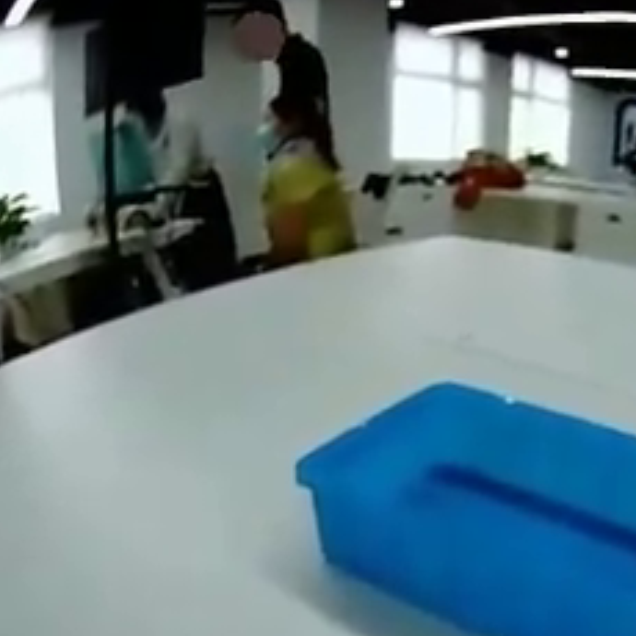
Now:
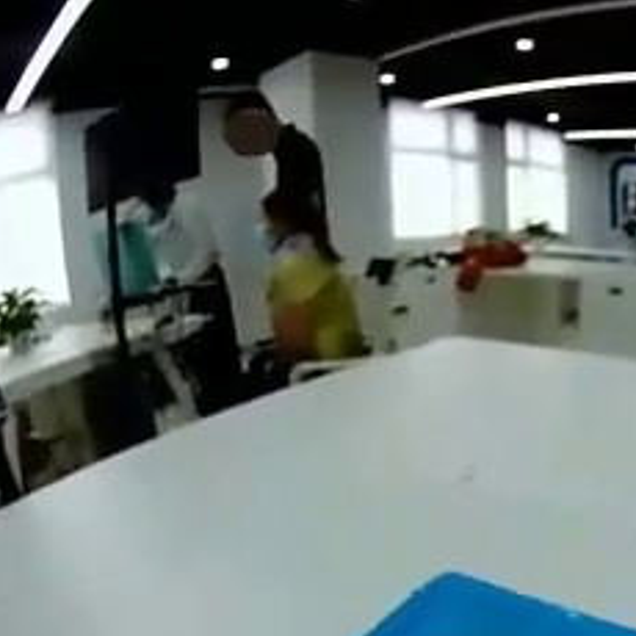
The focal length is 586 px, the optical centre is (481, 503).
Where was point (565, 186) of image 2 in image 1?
[569, 120]
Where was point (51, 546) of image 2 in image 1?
[31, 397]
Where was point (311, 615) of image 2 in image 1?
[296, 441]
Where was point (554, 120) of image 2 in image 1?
[562, 55]
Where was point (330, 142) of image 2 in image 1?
[335, 56]
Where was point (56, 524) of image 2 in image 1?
[39, 380]
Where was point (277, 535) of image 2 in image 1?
[266, 378]
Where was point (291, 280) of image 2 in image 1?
[289, 182]
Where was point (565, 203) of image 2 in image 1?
[568, 136]
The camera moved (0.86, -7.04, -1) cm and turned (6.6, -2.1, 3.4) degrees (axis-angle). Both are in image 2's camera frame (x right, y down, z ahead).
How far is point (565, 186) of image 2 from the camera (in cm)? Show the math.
Same point in image 1: (569, 120)
Lens distortion: too large to triangulate
Depth ≈ 553.9 cm
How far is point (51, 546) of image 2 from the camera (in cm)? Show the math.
Same point in image 1: (31, 397)
Lens distortion: too large to triangulate
Depth ≈ 48.8 cm
